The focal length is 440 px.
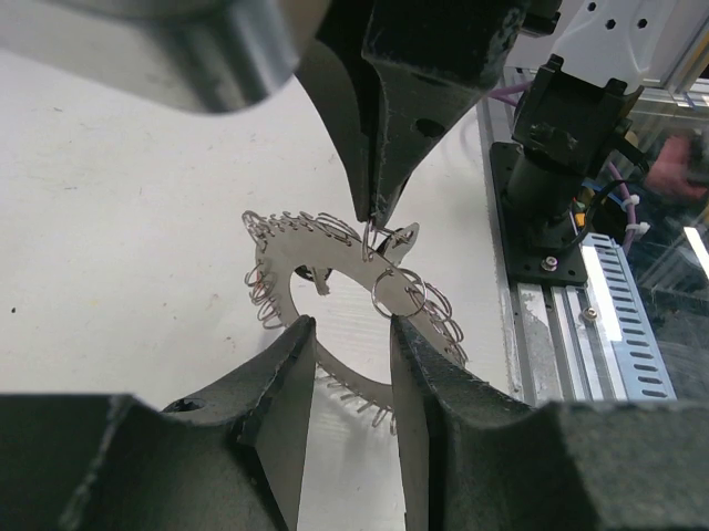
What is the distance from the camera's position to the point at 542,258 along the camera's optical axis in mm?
396

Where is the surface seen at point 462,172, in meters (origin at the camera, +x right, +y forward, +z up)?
(0.117, 0.474, 0.107)

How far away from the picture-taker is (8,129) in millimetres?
473

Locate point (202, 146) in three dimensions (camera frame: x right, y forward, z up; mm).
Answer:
(-168, 474, 135)

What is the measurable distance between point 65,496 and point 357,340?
31.1 cm

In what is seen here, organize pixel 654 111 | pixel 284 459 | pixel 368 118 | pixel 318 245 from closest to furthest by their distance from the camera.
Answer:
pixel 284 459, pixel 368 118, pixel 318 245, pixel 654 111

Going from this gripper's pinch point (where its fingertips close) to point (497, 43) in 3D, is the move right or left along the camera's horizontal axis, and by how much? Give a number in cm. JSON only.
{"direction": "right", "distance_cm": 2.1}

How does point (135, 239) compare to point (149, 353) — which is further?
point (135, 239)

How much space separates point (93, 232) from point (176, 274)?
3.80 inches

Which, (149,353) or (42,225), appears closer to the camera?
(149,353)

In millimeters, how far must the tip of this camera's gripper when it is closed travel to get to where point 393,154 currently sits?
59

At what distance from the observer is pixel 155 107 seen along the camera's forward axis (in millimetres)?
515

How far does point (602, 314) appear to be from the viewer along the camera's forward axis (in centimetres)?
36.8

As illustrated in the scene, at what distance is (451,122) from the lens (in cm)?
9.7

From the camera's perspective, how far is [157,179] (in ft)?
1.43

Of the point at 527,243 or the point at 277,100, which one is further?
the point at 277,100

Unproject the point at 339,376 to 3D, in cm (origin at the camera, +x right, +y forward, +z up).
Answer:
(-1.1, 30.2, -7.4)

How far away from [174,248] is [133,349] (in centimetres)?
10.0

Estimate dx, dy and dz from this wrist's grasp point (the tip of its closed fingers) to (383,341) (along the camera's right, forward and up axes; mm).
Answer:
(22, 189, -38)

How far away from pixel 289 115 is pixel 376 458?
0.40 meters

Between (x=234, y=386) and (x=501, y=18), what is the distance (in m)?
0.08

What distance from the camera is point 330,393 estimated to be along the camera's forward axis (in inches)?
12.18

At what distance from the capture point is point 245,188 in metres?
0.44

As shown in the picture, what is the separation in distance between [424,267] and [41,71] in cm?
55.3

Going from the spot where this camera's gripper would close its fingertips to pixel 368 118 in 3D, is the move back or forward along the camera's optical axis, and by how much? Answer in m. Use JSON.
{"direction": "back", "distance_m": 0.036}

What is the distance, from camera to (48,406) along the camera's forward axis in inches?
1.33

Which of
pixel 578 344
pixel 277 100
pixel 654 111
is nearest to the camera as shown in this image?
pixel 578 344
